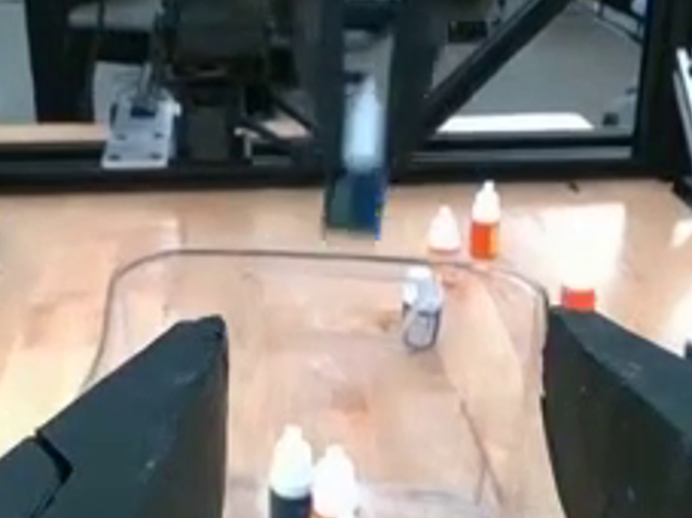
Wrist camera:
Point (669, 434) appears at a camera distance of 79 mm.
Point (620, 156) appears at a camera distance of 786 mm.
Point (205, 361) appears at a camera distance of 91 mm.
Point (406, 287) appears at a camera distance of 575 mm.
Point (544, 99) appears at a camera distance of 3531 mm.
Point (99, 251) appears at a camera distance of 642 mm.
